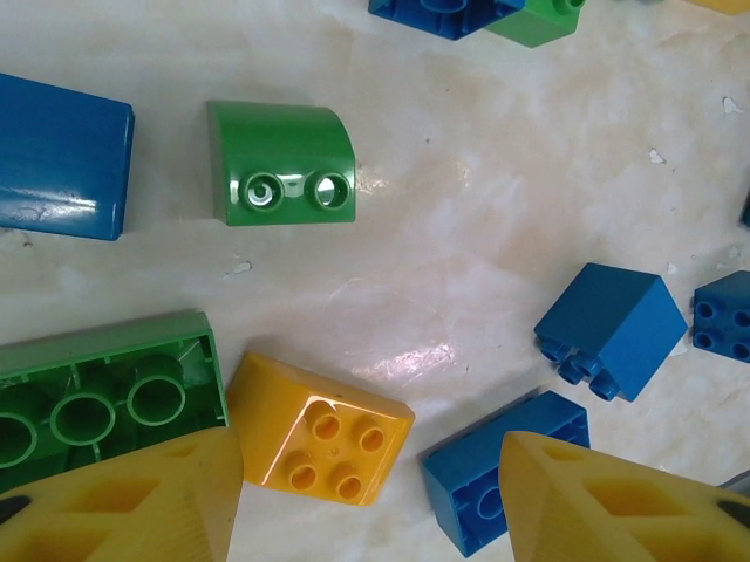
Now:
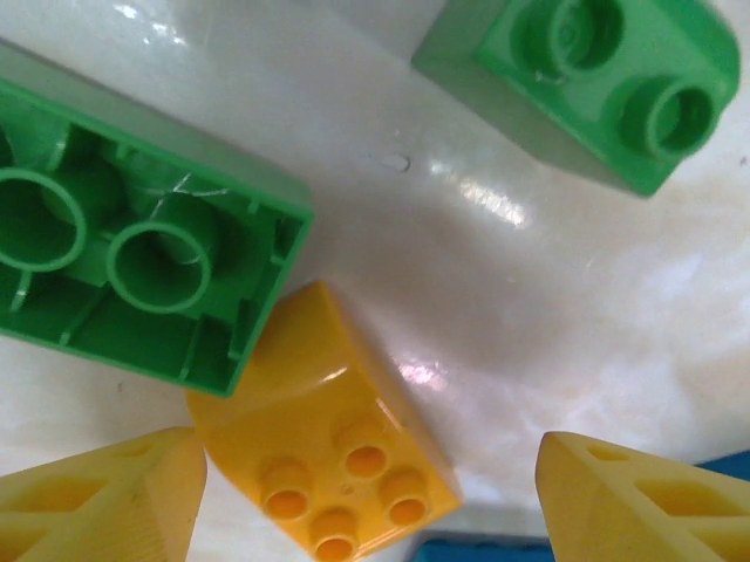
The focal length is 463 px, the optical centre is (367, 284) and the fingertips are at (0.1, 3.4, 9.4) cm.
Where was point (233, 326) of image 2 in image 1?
[213, 405]
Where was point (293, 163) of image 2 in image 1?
[191, 303]
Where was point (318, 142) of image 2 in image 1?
[195, 285]
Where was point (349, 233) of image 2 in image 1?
[245, 318]
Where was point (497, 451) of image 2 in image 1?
[424, 378]
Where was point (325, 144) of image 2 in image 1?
[200, 283]
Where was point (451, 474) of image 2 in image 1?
[400, 407]
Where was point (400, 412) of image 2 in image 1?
[335, 392]
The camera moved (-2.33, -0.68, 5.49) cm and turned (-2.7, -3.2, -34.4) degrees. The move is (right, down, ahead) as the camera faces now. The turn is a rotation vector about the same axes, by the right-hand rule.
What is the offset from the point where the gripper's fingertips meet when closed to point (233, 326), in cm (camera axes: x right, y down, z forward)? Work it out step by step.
Same point in image 1: (213, 405)
Lens distortion: small
Without the rotation = (213, 405) rotated by (2.7, 3.2, 34.4) degrees = (207, 284)
Disparity in y = 284 - 326 = -42 px
Pixels from centre = 284 - 284 = 0 px
Depth = (focal length * move down - pixels from centre * move ahead) / disparity = (463 * (-0.68) - 0 * 5.49) / (-42) = (-314.84 - 0) / (-42) = -314.84 / (-42) = 7.5 cm
Right of the camera = (x - centre x) * depth / focal length = (233 - 367) * 7.5 / 463 = -2.2 cm
Down from the camera = (y - centre y) * depth / focal length = (326 - 284) * 7.5 / 463 = 0.7 cm
From the fingertips = (right, down, depth) - fingertips = (-2.2, 0.7, 7.5) - (0.1, 3.4, 9.4) = (-2.3, -2.7, -1.9) cm
Between the fingers? no
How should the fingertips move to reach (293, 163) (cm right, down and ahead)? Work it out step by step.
Same point in image 1: (191, 303)
Lens distortion: small
Without the rotation = (191, 303) rotated by (2.7, 3.2, 34.4) degrees = (244, 189)
Disparity in x = 244 - 293 = -49 px
Pixels from centre = 244 - 367 = -123 px
Depth = (focal length * move right - pixels from centre * move ahead) / disparity = (463 * (-2.33) - (-123) * 5.49) / (-49) = (-1078.79 - (-675.27)) / (-49) = -403.52 / (-49) = 8.2 cm
Right of the camera = (x - centre x) * depth / focal length = (293 - 367) * 8.2 / 463 = -1.3 cm
Down from the camera = (y - centre y) * depth / focal length = (163 - 284) * 8.2 / 463 = -2.1 cm
From the fingertips = (right, down, depth) - fingertips = (-1.3, -2.1, 8.2) - (0.1, 3.4, 9.4) = (-1.4, -5.5, -1.2) cm
Between the fingers? no
